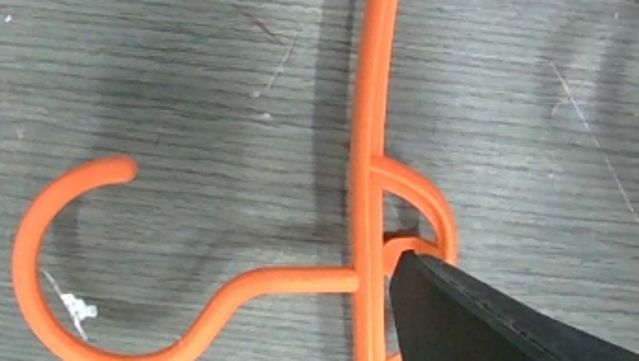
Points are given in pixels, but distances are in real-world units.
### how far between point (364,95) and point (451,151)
37 mm.

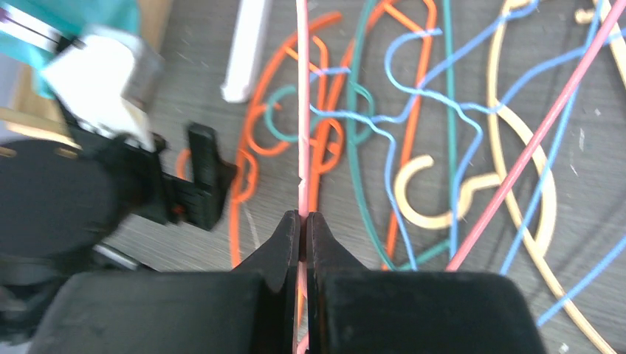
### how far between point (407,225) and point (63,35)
302 mm.

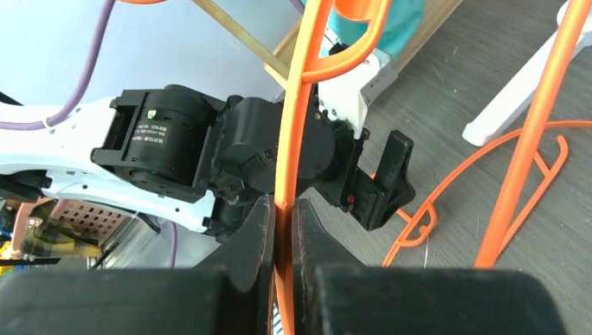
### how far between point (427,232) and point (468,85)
205 mm.

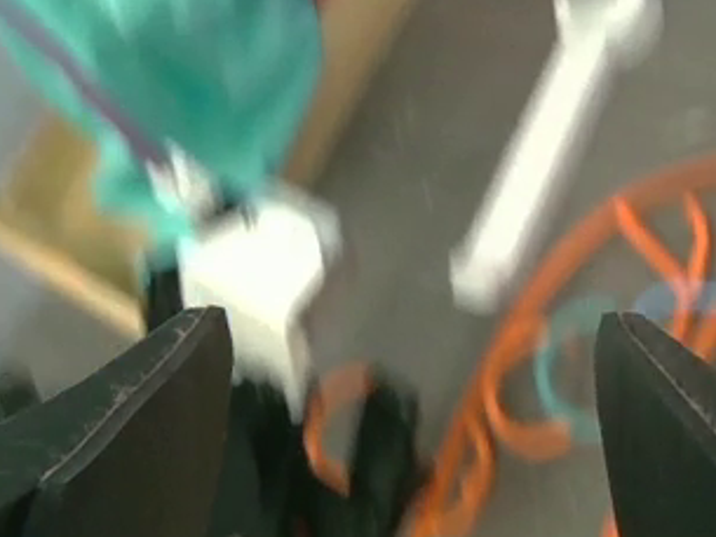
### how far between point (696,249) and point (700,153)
56 mm.

